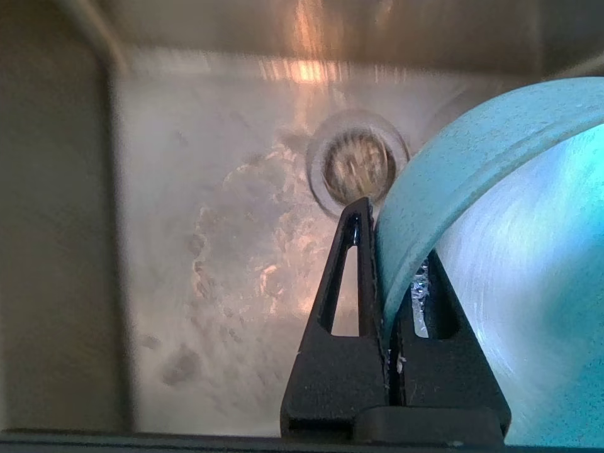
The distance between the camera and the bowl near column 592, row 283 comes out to 16 cm.
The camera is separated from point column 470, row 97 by 45 cm.
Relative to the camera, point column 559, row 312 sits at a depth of 17 cm.
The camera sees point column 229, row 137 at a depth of 39 cm.
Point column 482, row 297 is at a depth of 17 cm.
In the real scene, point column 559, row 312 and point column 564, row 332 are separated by 1 cm, point to point.
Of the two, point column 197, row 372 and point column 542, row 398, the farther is point column 197, row 372.
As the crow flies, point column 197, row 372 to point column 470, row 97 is 41 cm.
